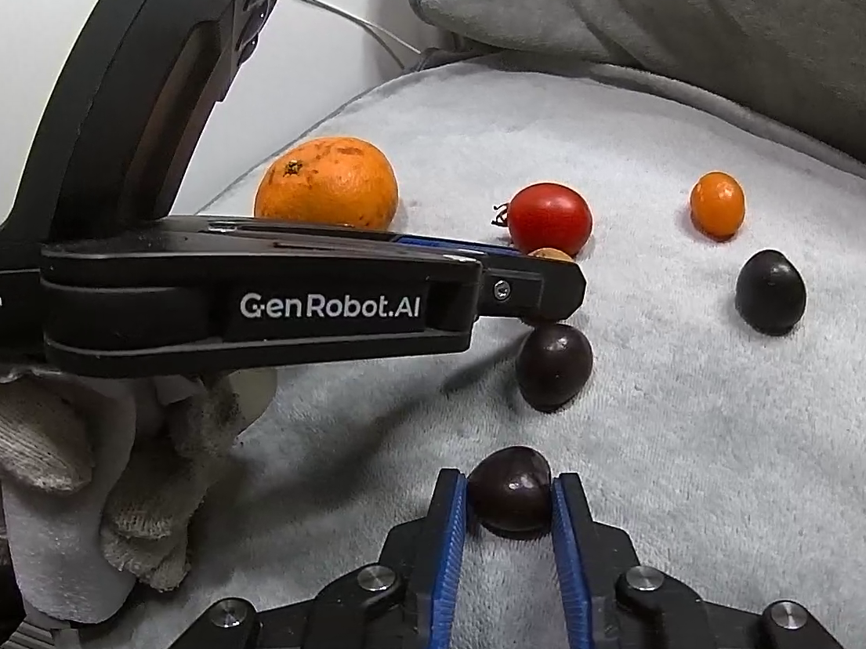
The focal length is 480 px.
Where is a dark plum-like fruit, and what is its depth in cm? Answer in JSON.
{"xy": [509, 489], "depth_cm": 11.7}
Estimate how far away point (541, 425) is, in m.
0.146
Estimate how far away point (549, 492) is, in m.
0.119
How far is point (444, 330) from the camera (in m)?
0.096
